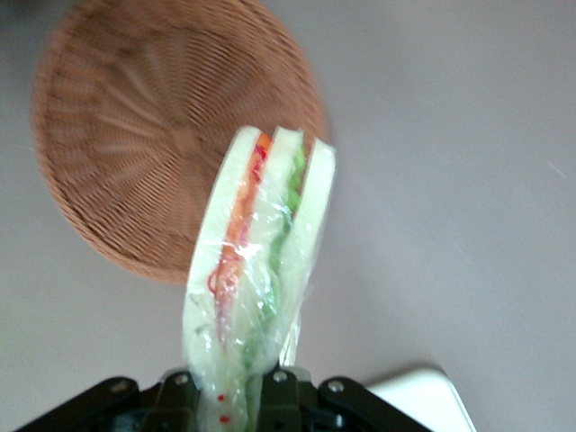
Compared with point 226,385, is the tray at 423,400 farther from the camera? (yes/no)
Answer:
Yes.
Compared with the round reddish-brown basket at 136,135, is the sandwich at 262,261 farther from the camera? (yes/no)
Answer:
No.
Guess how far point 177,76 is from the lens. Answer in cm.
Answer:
35.9 cm.
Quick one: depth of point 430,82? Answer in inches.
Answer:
13.4 in.
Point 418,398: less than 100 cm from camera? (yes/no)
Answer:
Yes.
